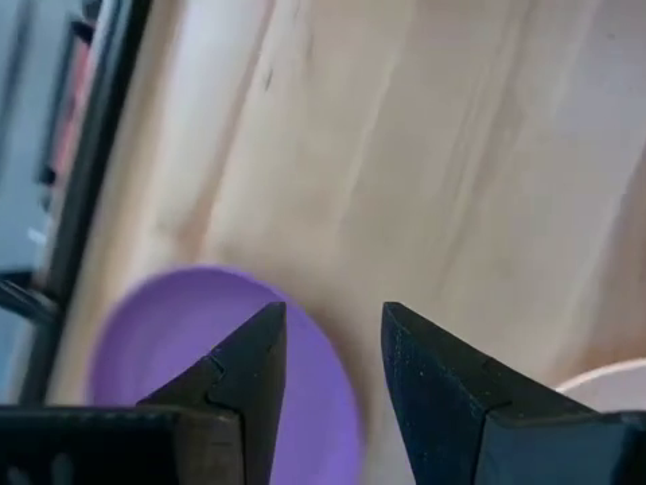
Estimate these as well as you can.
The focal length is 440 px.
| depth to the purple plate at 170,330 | 0.299 m |
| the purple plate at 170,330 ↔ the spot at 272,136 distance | 0.151 m |
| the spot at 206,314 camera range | 0.290 m |
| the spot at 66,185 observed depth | 0.313 m |
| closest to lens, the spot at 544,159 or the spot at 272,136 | the spot at 544,159 |
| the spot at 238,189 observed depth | 0.289 m |
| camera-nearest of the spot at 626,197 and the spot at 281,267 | the spot at 626,197 |
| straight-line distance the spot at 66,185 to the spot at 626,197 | 0.355 m |
